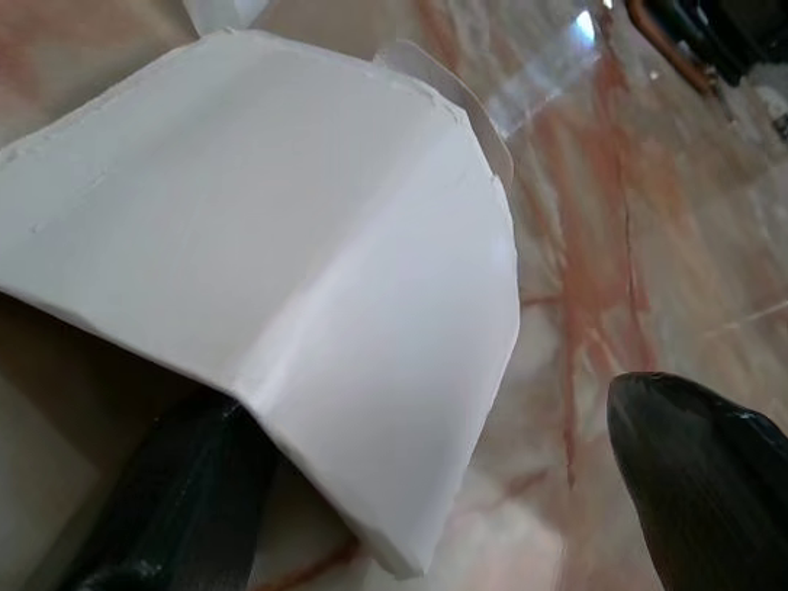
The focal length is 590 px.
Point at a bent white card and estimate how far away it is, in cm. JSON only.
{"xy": [296, 276], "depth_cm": 9.0}
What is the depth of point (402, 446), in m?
0.10
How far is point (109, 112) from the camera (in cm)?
10.7
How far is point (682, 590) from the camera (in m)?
0.08
